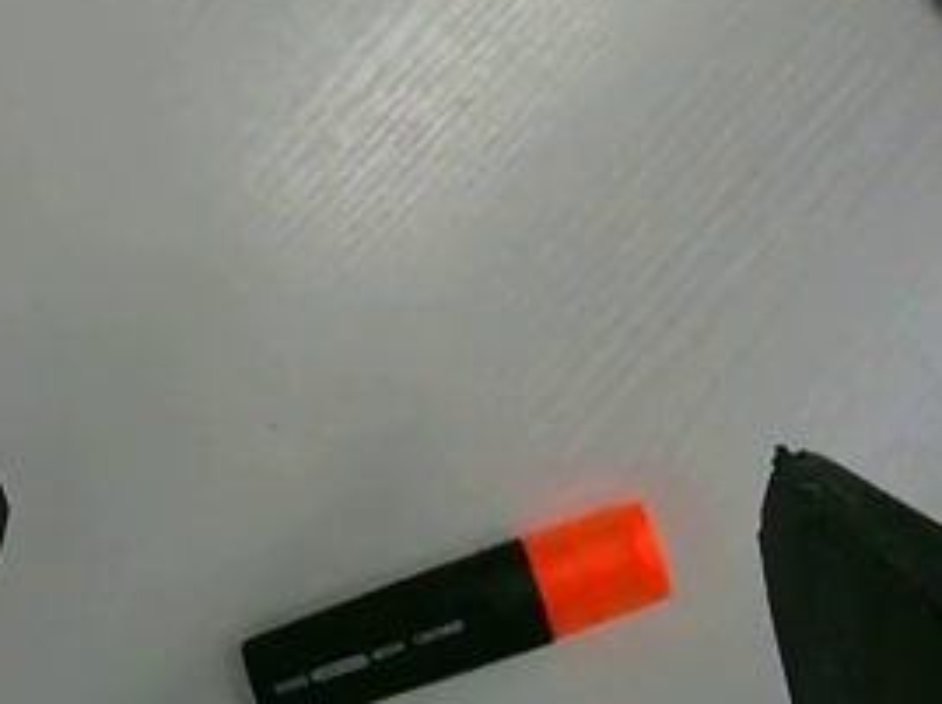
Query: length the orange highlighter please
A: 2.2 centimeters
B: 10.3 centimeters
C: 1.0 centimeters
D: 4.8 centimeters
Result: B
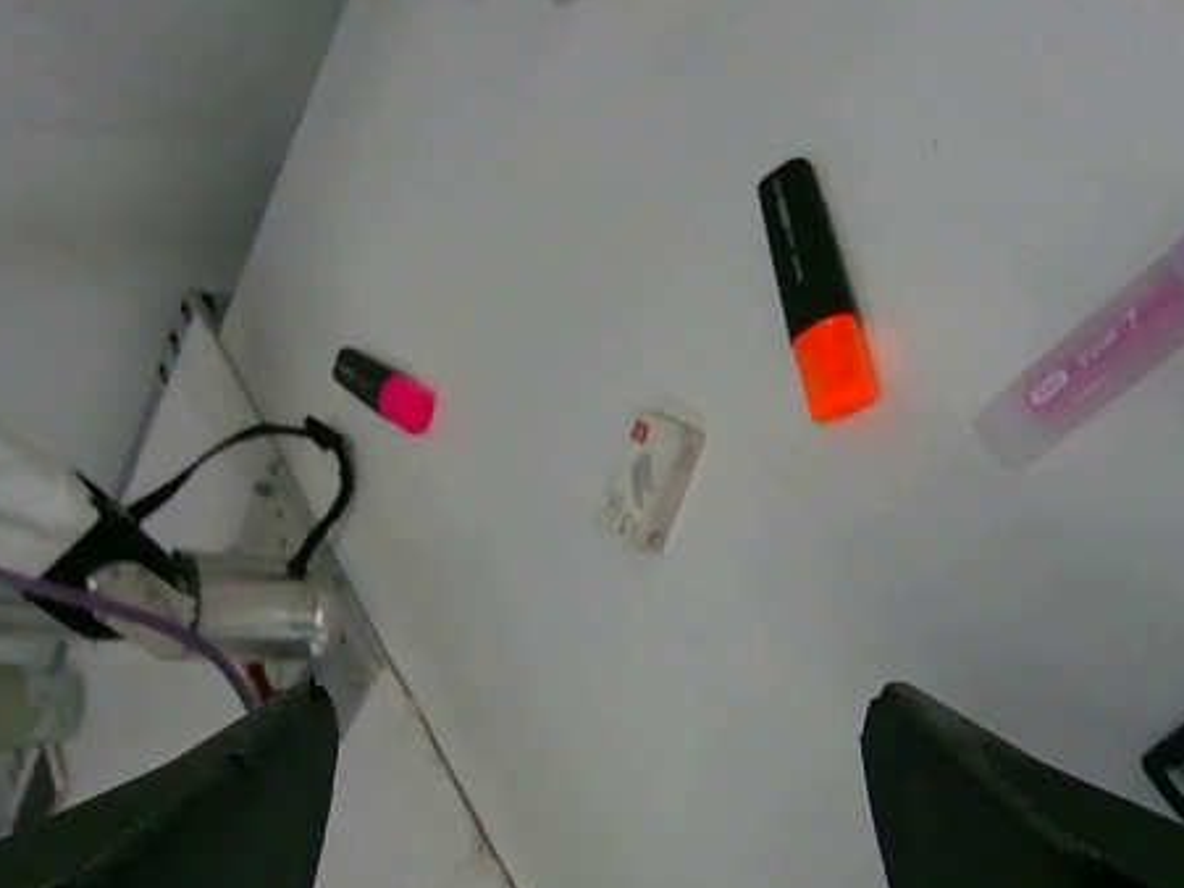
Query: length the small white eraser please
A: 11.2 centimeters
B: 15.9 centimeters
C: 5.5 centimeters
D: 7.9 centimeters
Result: C
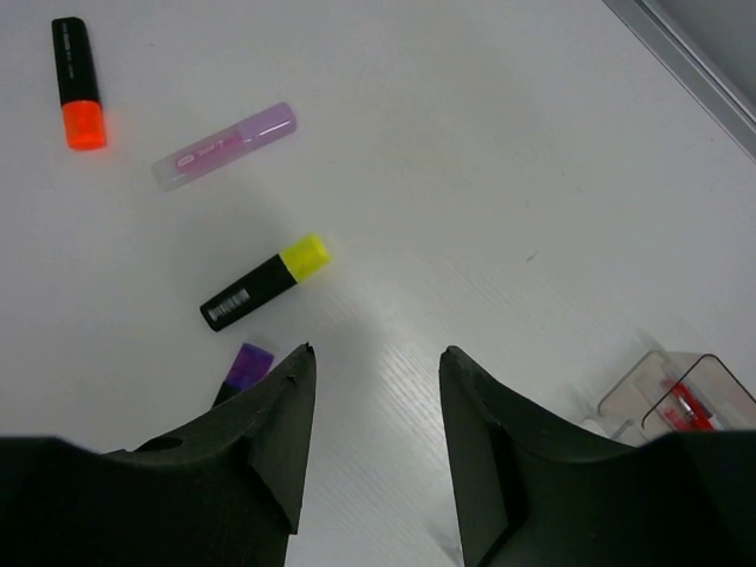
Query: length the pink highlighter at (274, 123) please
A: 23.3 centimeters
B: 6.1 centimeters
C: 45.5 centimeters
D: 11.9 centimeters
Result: D
